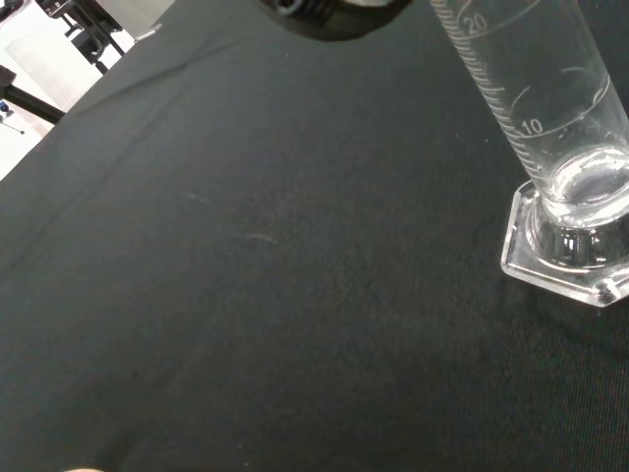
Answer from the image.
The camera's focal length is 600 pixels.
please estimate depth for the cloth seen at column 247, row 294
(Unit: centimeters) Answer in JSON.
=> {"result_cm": 25.4}
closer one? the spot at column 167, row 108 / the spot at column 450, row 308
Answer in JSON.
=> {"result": "spot at column 450, row 308"}
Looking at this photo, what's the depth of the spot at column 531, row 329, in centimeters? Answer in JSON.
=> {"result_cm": 16.8}
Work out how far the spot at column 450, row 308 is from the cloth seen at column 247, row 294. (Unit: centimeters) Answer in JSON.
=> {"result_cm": 9.7}
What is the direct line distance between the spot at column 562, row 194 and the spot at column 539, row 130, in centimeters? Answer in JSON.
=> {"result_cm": 2.4}
